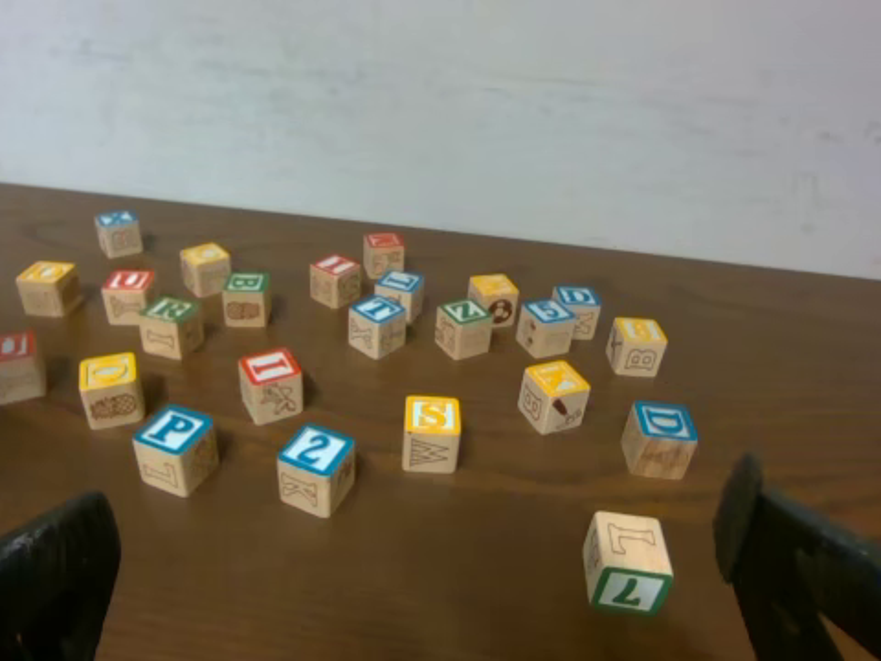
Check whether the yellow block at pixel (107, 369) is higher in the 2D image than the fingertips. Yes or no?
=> Yes.
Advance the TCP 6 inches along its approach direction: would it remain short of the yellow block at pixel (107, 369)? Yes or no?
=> yes
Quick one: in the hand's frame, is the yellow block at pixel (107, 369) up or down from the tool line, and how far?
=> Go 3.6 inches down.
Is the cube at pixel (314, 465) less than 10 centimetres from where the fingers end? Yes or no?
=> no
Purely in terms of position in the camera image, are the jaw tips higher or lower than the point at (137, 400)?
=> In the camera image, the jaw tips appear lower than the point at (137, 400).
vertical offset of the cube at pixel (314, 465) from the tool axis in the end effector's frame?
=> Move the gripper 4.3 inches down.
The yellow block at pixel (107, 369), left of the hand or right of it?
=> Confirmed: left.
